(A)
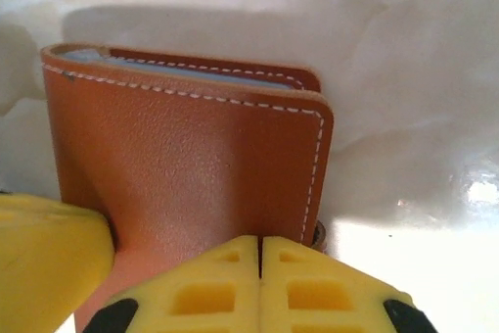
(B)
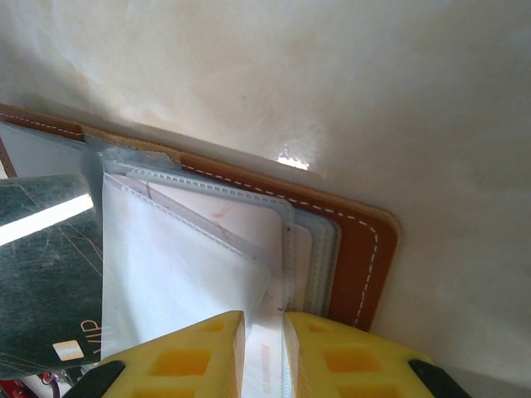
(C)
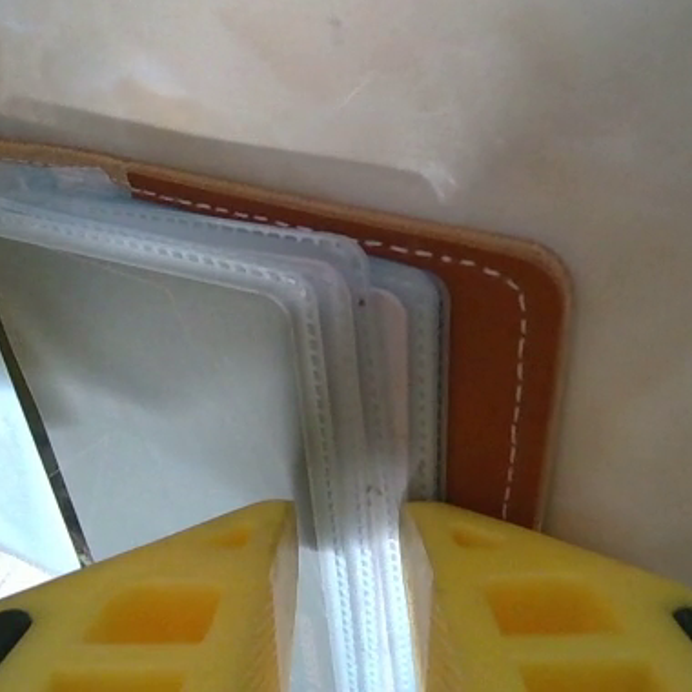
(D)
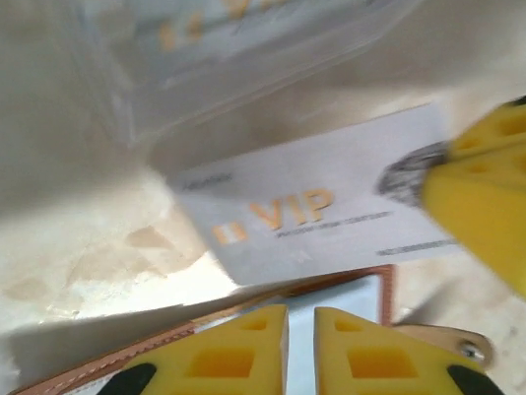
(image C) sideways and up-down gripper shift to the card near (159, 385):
left: 2.7 centimeters; up: 1.3 centimeters
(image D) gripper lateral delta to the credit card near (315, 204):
right: 0.4 centimeters
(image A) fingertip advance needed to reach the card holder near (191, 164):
0.7 centimeters
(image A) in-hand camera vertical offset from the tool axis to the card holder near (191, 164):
up: 2.2 centimeters
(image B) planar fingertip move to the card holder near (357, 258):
right: 2.0 centimeters; up: 3.0 centimeters
